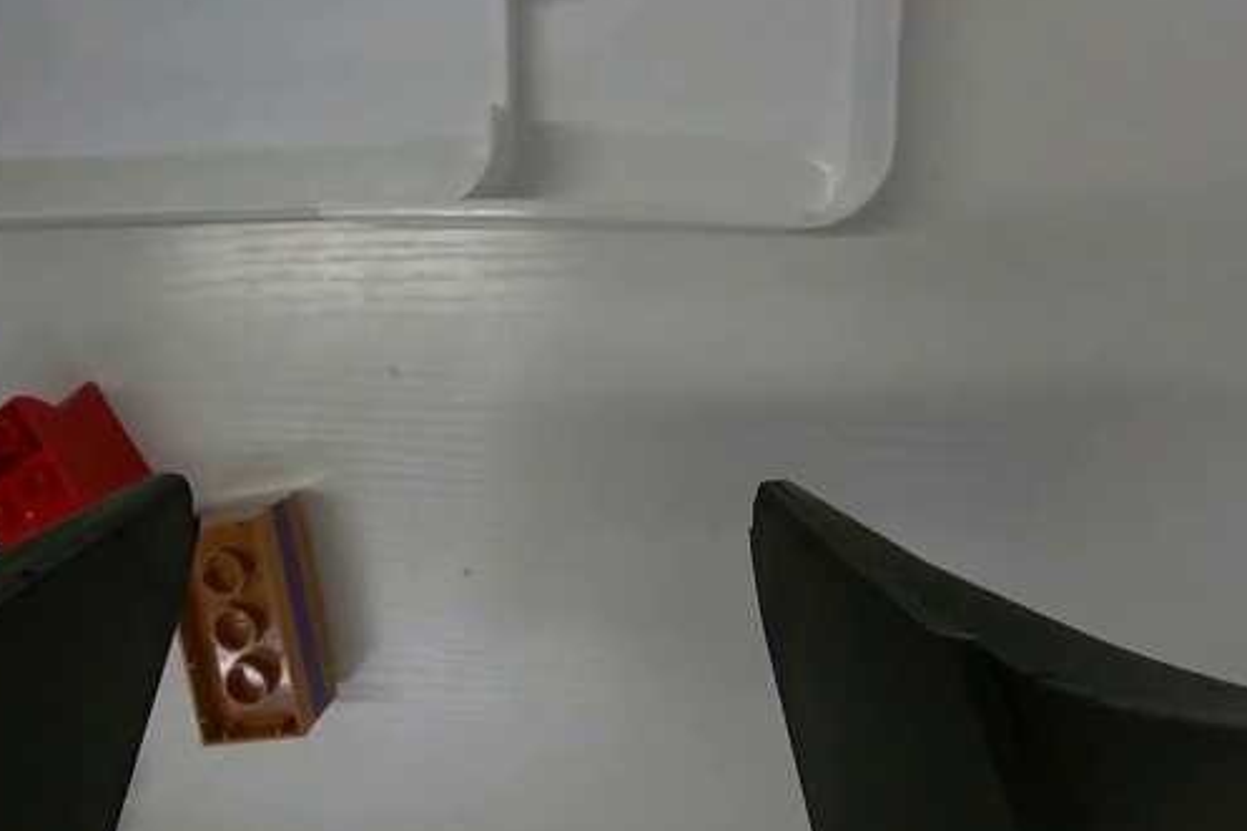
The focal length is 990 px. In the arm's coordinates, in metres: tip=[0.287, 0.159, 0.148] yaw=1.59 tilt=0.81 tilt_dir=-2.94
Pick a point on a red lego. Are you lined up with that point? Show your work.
Red lego: pixel (36, 463)
Where the gripper would land, going straight down: (578, 404)
Offset right in the image: about -0.143 m
Offset up in the image: about -0.015 m
Image right, in the arm's axes = (cos(yaw), sin(yaw)) = (cos(1.59), sin(1.59)) = (-0.019, 1.000)
Image up, in the arm's axes = (-sin(yaw), cos(yaw)) = (-1.000, -0.019)
Move = offset right * image right + offset up * image up = -0.143 * (-0.019, 1.000) + (-0.015) * (-1.000, -0.019) = (0.018, -0.143) m
Goal = tip + move = (0.287, 0.159) + (0.018, -0.143) = (0.305, 0.016) m
Length of the move = sqrt(0.018^2 + (-0.143)^2) = 0.144 m
Lined up (within 0.02 m)? 0.144 >= 0.02, so no
